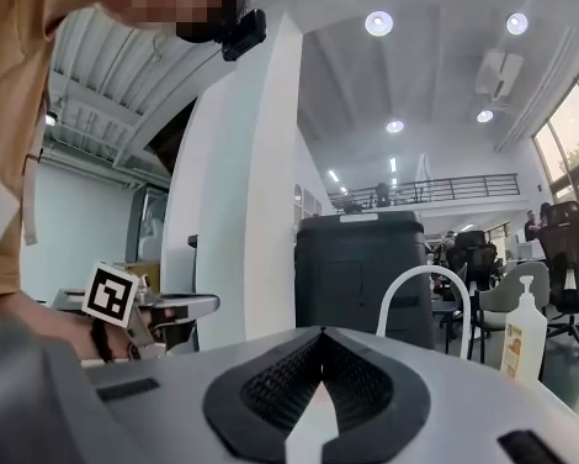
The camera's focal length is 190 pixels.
how far the spot at pixel [485, 284] from the spot at pixel [437, 167]
Answer in cm. Number only.
479
how far the spot at pixel [415, 330] from the spot at pixel [467, 300]
Answer in cm. Number only.
32
how far the spot at pixel [382, 206] from the spot at pixel [285, 114]
Answer in cm. Number only.
547
Give me the depth of the spot at pixel [187, 96]. Answer in cm. Number only.
149
Depth to the spot at pixel [467, 300], please. Answer in cm. Number only.
27
